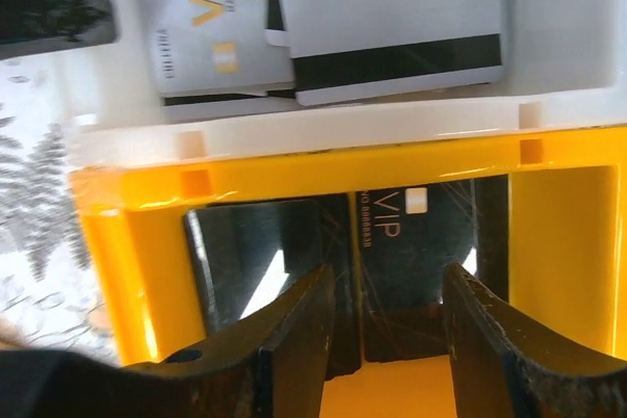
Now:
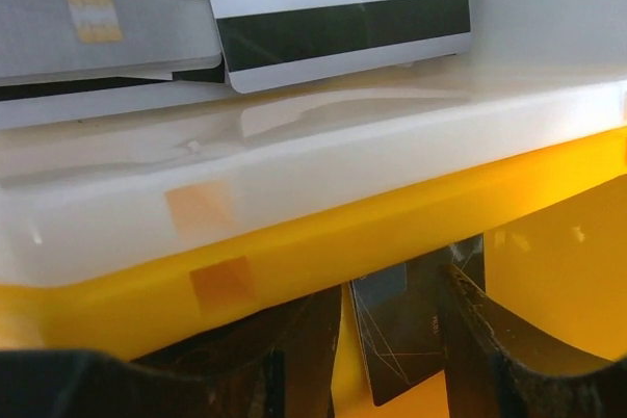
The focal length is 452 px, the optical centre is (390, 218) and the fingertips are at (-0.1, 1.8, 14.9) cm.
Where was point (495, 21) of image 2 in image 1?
[521, 56]
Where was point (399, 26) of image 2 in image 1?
[432, 61]
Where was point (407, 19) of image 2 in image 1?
[439, 56]
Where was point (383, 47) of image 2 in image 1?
[415, 76]
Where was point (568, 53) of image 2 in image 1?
[553, 80]
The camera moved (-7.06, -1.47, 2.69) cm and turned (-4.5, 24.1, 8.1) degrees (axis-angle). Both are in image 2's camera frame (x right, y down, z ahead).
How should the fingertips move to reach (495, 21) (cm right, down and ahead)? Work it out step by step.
Match in image 1: (521, 56)
Lens distortion: small
Without the rotation = (521, 56) rotated by (4.5, -24.1, -8.1) degrees = (302, 15)
Shift in x = 302 - 495 = -193 px
Pixels from centre = 302 - 390 = -88 px
Depth = (focal length × move right - pixels from centre × move ahead) / shift = (452 × (-7.06) - (-88) × 2.69) / (-193) = (-3191.12 - (-236.72)) / (-193) = -2954.4 / (-193) = 15.3 cm
Right of the camera = (x - centre x) × depth / focal length = (495 - 390) × 15.3 / 452 = 3.6 cm
Down from the camera = (y - centre y) × depth / focal length = (21 - 218) × 15.3 / 452 = -6.7 cm
From the fingertips = (right, down, depth) - fingertips = (3.6, -6.7, 15.3) - (-0.1, 1.8, 14.9) = (3.7, -8.5, 0.4) cm
Is that point where the fingertips would close? no
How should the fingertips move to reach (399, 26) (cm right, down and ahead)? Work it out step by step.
Match in image 1: (432, 61)
Lens distortion: small
Without the rotation = (432, 61) rotated by (4.5, -24.1, -8.1) degrees = (206, 18)
Shift in x = 206 - 399 = -193 px
Pixels from centre = 206 - 390 = -184 px
Depth = (focal length × move right - pixels from centre × move ahead) / shift = (452 × (-7.06) - (-184) × 2.69) / (-193) = (-3191.12 - (-494.96)) / (-193) = -2696.16 / (-193) = 14.0 cm
Right of the camera = (x - centre x) × depth / focal length = (399 - 390) × 14.0 / 452 = 0.3 cm
Down from the camera = (y - centre y) × depth / focal length = (26 - 218) × 14.0 / 452 = -5.9 cm
From the fingertips = (right, down, depth) - fingertips = (0.3, -5.9, 14.0) - (-0.1, 1.8, 14.9) = (0.4, -7.7, -0.9) cm
Is that point where the fingertips would close? no
